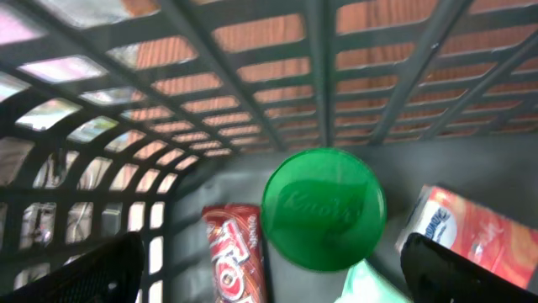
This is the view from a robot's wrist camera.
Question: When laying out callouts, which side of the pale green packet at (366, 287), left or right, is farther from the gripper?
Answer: right

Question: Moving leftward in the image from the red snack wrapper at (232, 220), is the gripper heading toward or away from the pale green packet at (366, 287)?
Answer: away from

